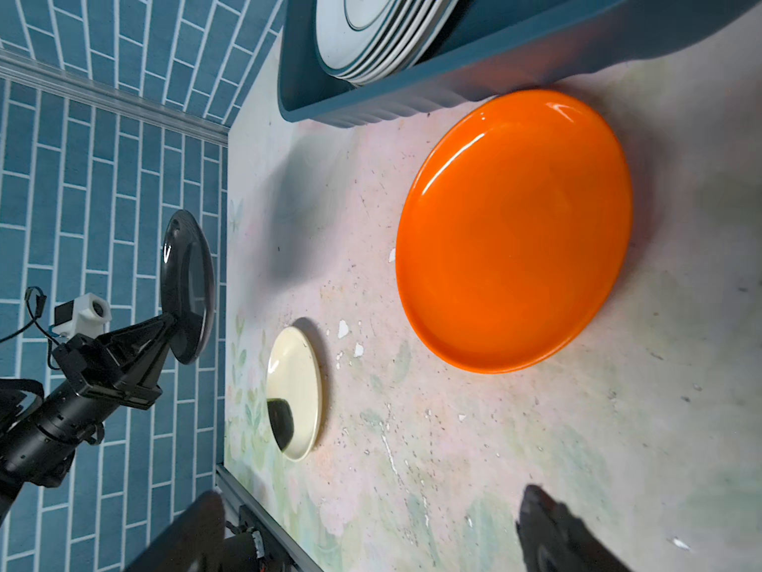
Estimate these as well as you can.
(1) to bring the orange plate near (518, 214) to the dark teal plastic bin near (508, 46), closer to camera or farther from camera?
Solution: closer
(2) To place the dark teal plastic bin near (508, 46) at the orange plate near (518, 214), would a person move it down or up in the picture?
Solution: down
(3) Horizontal centring check: should the orange plate near (518, 214) move left or right, with the camera held still?
Solution: left
(4) Toward which side of the photo does the dark teal plastic bin near (508, 46) have to be moved to sit in line with the gripper?
Solution: left
